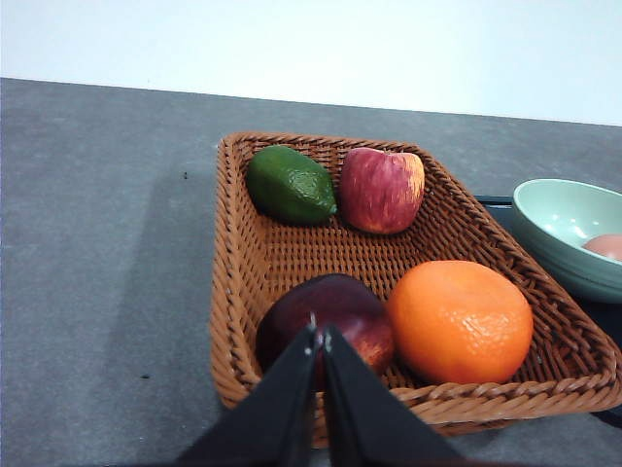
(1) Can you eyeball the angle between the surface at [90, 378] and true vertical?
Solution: 90°.
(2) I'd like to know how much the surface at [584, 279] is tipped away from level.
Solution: 71°.
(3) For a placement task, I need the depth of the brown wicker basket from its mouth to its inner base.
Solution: 5.6 centimetres.
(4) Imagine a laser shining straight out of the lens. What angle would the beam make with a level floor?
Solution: 33°.
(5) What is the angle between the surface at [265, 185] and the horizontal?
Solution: 84°.
